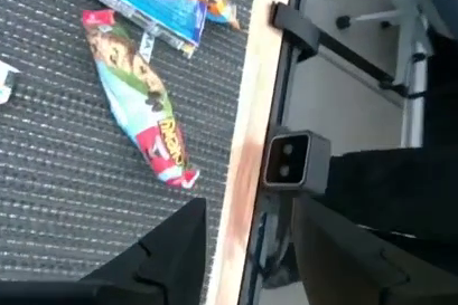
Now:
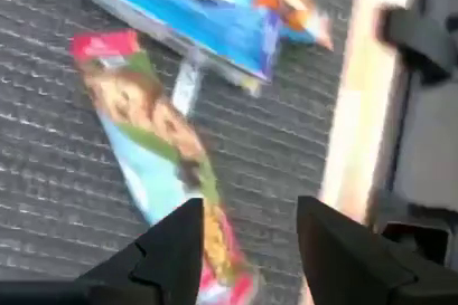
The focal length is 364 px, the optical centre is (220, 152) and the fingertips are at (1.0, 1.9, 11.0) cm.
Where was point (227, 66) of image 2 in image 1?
[174, 36]
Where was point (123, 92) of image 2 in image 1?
[114, 47]
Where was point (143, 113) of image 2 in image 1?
[126, 61]
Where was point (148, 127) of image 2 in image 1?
[129, 70]
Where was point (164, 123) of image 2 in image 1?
[139, 68]
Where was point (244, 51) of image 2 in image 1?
[185, 27]
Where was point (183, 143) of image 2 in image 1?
[151, 81]
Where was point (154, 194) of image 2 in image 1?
[131, 115]
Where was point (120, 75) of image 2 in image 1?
[111, 36]
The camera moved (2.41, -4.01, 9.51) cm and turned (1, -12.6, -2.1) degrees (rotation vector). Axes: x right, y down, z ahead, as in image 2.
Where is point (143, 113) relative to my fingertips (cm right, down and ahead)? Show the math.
Match in image 1: (126, 61)
Lens distortion: small
With the camera's turn undone = (126, 61) rotated by (-1, 12.6, 2.1) degrees = (211, 69)
Disparity in x = 211 − 143 = 68 px
Pixels from centre = 211 − 220 = -9 px
Depth = (focal length × move right − pixels from centre × move ahead) / disparity = (364 × 2.41 − (-9) × 9.51) / 68 = (877.24 − (-85.59)) / 68 = 962.83 / 68 = 14.2 cm
Right of the camera = (x − centre x) × depth / focal length = (143 − 220) × 14.2 / 364 = -3.0 cm
Down from the camera = (y − centre y) × depth / focal length = (113 − 152) × 14.2 / 364 = -1.5 cm
From the fingertips = (right, down, depth) − fingertips = (-3.0, -1.5, 14.2) − (1.0, 1.9, 11.0) = (-4.0, -3.4, 3.2) cm
Would the fingertips close on that exact spot? no
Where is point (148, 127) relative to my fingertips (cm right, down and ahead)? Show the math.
Match in image 1: (129, 70)
Lens distortion: small
With the camera's turn undone = (129, 70) rotated by (-1, 12.6, 2.1) degrees = (214, 77)
Disparity in x = 214 − 148 = 66 px
Pixels from centre = 214 − 220 = -6 px
Depth = (focal length × move right − pixels from centre × move ahead) / disparity = (364 × 2.41 − (-6) × 9.51) / 66 = (877.24 − (-57.06)) / 66 = 934.3 / 66 = 14.2 cm
Right of the camera = (x − centre x) × depth / focal length = (148 − 220) × 14.2 / 364 = -2.8 cm
Down from the camera = (y − centre y) × depth / focal length = (127 − 152) × 14.2 / 364 = -1.0 cm
From the fingertips = (right, down, depth) − fingertips = (-2.8, -1.0, 14.2) − (1.0, 1.9, 11.0) = (-3.8, -2.9, 3.2) cm
Would the fingertips close on that exact spot? no
